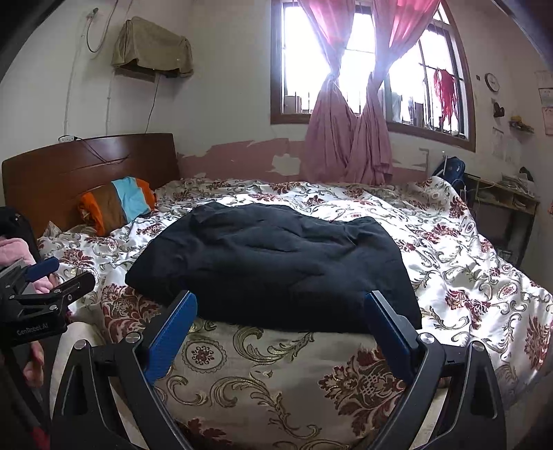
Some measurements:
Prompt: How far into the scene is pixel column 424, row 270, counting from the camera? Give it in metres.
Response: roughly 0.411 m

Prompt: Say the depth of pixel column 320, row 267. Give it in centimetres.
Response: roughly 31.5 cm

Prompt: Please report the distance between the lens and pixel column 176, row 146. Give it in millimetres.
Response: roughly 1649 mm

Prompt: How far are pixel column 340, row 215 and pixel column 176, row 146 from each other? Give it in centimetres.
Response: roughly 162.6 cm

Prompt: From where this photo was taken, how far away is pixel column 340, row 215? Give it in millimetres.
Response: roughly 745 mm

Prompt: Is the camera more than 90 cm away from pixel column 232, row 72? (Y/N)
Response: Y

